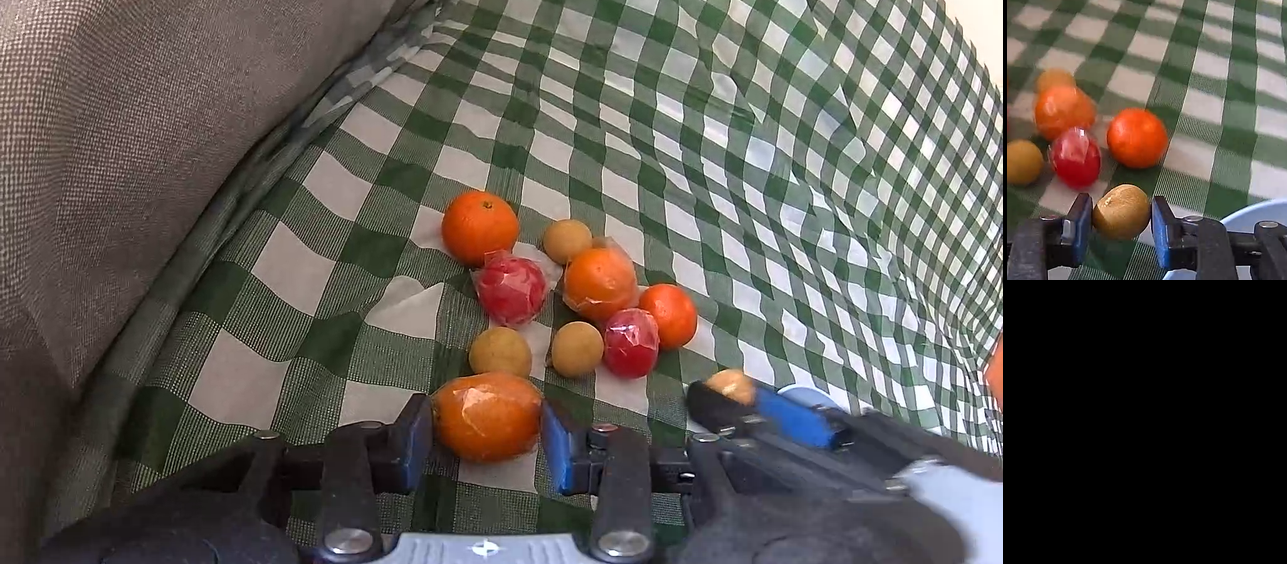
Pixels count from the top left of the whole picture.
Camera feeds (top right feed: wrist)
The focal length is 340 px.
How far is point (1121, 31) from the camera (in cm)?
31.8
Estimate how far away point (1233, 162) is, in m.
0.229
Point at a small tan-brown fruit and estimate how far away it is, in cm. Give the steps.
Location: (1120, 211)
Opposite edges: (1119, 239), (1123, 184)
Size in the image = √((1123 - 1119)² + (239 - 184)²) = 55 px
Real size ≈ 2.2 cm
Distance from the camera = focal length × real size / size in the image = 340 × 2.2 / 55 = 13.6 cm
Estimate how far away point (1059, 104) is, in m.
0.203
